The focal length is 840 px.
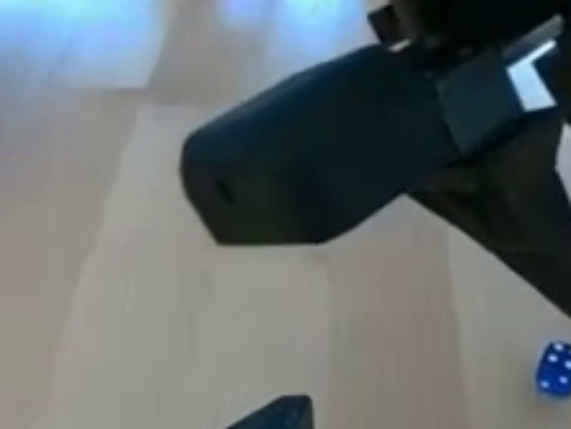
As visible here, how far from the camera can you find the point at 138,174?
0.387 metres

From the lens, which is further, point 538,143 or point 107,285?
point 107,285

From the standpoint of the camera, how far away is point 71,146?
0.406 m

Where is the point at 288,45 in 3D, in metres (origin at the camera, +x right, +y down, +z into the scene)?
(0.004, -0.090, 0.468)

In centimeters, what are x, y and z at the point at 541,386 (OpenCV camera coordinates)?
(8.8, 5.9, 27.7)

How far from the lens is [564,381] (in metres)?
0.273

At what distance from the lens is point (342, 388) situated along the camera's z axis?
0.288 m

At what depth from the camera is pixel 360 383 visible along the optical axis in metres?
0.289

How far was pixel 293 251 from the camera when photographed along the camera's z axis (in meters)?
0.342

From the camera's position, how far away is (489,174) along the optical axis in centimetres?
20.4

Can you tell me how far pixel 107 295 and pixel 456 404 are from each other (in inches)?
5.43

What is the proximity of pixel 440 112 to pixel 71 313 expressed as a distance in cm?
18.5

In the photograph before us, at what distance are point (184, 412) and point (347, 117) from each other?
13.9 cm

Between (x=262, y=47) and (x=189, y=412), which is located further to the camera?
(x=262, y=47)

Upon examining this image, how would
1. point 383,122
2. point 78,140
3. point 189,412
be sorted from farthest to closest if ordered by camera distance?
point 78,140 > point 189,412 > point 383,122

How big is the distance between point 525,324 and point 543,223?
9.6cm

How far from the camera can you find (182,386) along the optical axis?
0.965 feet

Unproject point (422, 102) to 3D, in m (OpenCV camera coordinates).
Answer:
(0.031, -0.026, 0.191)

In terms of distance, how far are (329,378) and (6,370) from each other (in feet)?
0.360

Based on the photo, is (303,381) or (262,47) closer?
(303,381)

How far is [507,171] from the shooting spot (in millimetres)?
206

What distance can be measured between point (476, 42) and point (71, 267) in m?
0.200

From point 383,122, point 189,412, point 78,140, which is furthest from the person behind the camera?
point 78,140
